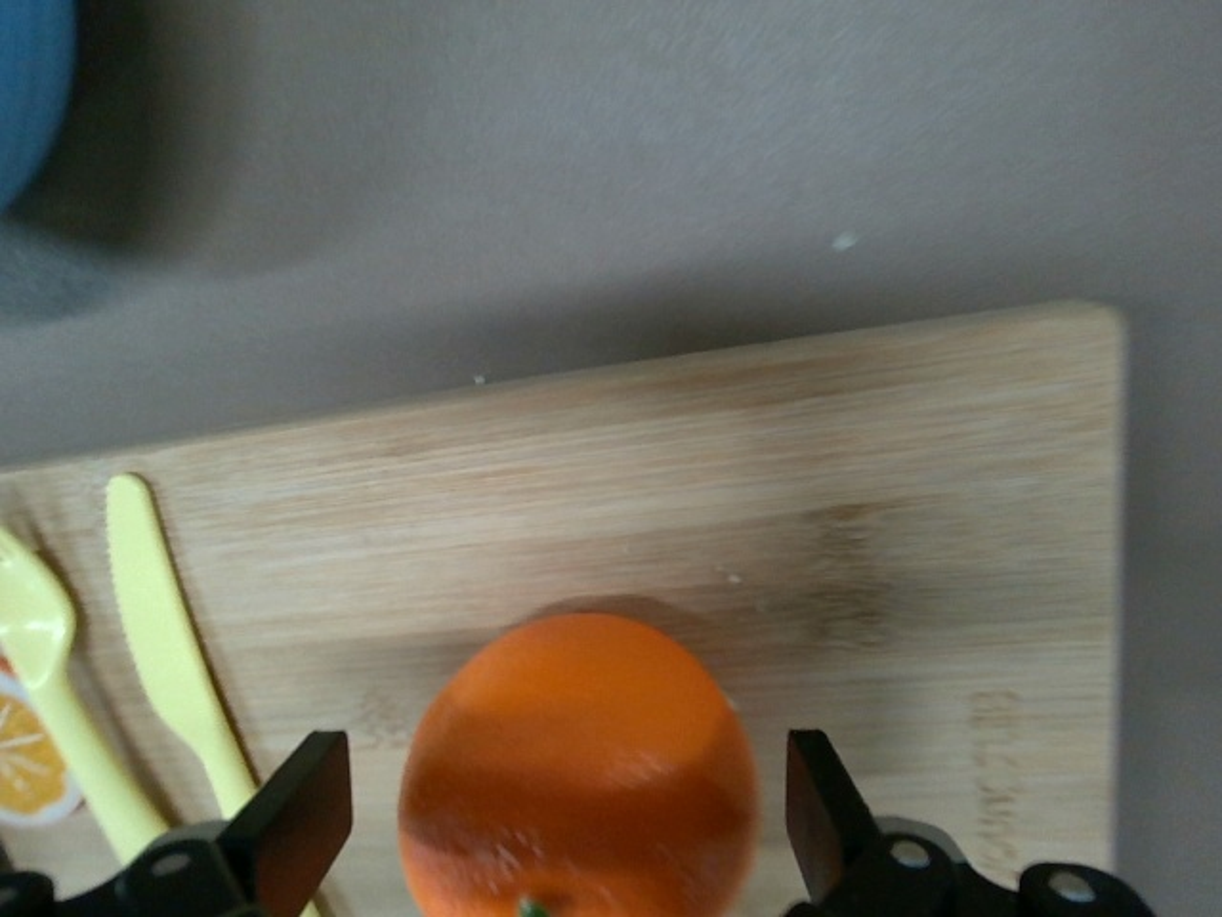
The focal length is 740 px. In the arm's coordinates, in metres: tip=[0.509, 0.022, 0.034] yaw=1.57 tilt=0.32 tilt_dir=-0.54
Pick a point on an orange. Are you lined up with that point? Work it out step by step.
Orange: pixel (571, 767)
Going straight down, the gripper lands at: (570, 746)
Gap right in the image ~ 0.007 m
Gap up in the image ~ 0.017 m, ignoring height (the point only appears below the landing spot because of the viewpoint)
Image right, in the arm's axes = (cos(yaw), sin(yaw)) = (cos(1.57), sin(1.57)) = (0.001, 1.000)
Image up, in the arm's axes = (-sin(yaw), cos(yaw)) = (-1.000, 0.001)
Move = gap right * image right + gap up * image up = 0.007 * (0.001, 1.000) + 0.017 * (-1.000, 0.001) = (-0.017, 0.007) m
Target = tip + move = (0.509, 0.022) + (-0.017, 0.007) = (0.492, 0.029) m
Distance to move = sqrt((-0.017)**2 + 0.007**2) = 0.018 m
Lined up (within 0.02 m)? 0.018 < 0.02, so yes
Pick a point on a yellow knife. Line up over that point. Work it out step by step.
Yellow knife: pixel (172, 650)
Going straight down, the gripper lands at: (570, 746)
Gap right in the image ~ -0.114 m
Gap up in the image ~ 0.002 m
Image right, in the arm's axes = (cos(yaw), sin(yaw)) = (cos(1.57), sin(1.57)) = (0.001, 1.000)
Image up, in the arm's axes = (-sin(yaw), cos(yaw)) = (-1.000, 0.001)
Move = gap right * image right + gap up * image up = -0.114 * (0.001, 1.000) + 0.002 * (-1.000, 0.001) = (-0.002, -0.114) m
Target = tip + move = (0.509, 0.022) + (-0.002, -0.114) = (0.507, -0.092) m
Distance to move = sqrt((-0.002)**2 + (-0.114)**2) = 0.114 m
Lined up before the move (within 0.02 m)? 0.114 >= 0.02, so no
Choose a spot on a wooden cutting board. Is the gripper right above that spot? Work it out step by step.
Wooden cutting board: pixel (762, 497)
Going straight down, the gripper lands at: (570, 746)
Gap right in the image ~ 0.040 m
Gap up in the image ~ 0.051 m
Image right, in the arm's axes = (cos(yaw), sin(yaw)) = (cos(1.57), sin(1.57)) = (0.001, 1.000)
Image up, in the arm's axes = (-sin(yaw), cos(yaw)) = (-1.000, 0.001)
Move = gap right * image right + gap up * image up = 0.040 * (0.001, 1.000) + 0.051 * (-1.000, 0.001) = (-0.051, 0.040) m
Target = tip + move = (0.509, 0.022) + (-0.051, 0.040) = (0.458, 0.062) m
Distance to move = sqrt((-0.051)**2 + 0.040**2) = 0.065 m
Lined up (within 0.02 m)? 0.065 >= 0.02, so no
